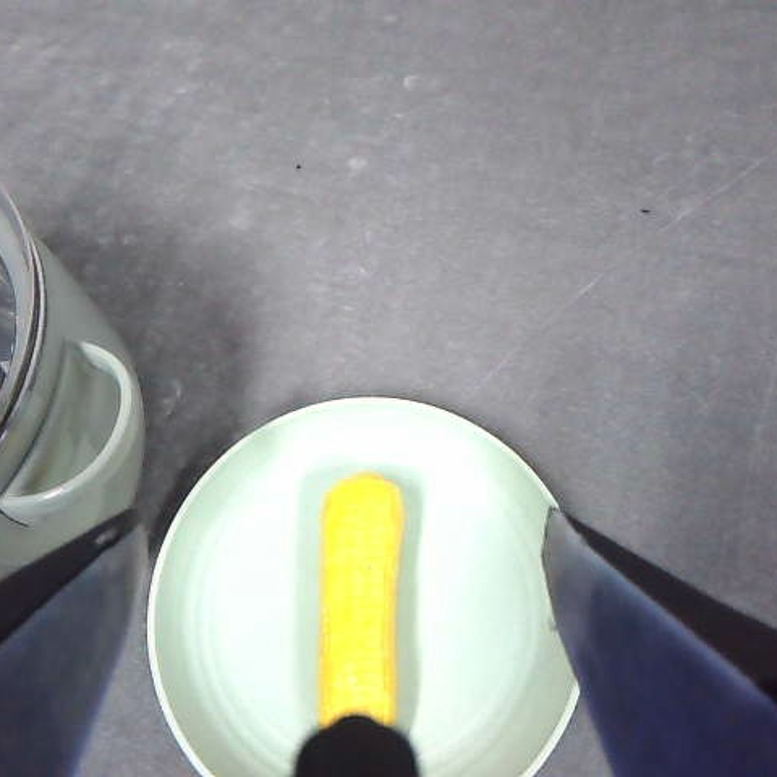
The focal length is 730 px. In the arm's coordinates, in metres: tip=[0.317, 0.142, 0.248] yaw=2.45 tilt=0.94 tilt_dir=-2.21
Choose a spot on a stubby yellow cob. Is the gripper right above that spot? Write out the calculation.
Stubby yellow cob: at (361, 522)
Going straight down, the gripper lands at: (370, 709)
Offset right in the picture: about -0.003 m
Offset up in the picture: about 0.077 m
Picture right, in the arm's axes = (cos(yaw), sin(yaw)) = (cos(2.45), sin(2.45)) = (-0.770, 0.638)
Picture up, in the arm's axes = (-sin(yaw), cos(yaw)) = (-0.638, -0.770)
Move = offset right * picture right + offset up * picture up = -0.003 * (-0.770, 0.638) + 0.077 * (-0.638, -0.770) = (-0.047, -0.061) m
Goal = tip + move = (0.317, 0.142) + (-0.047, -0.061) = (0.270, 0.081) m
Distance to move = sqrt((-0.047)^2 + (-0.061)^2) = 0.077 m
Lined up (within 0.02 m)? 0.077 >= 0.02, so no
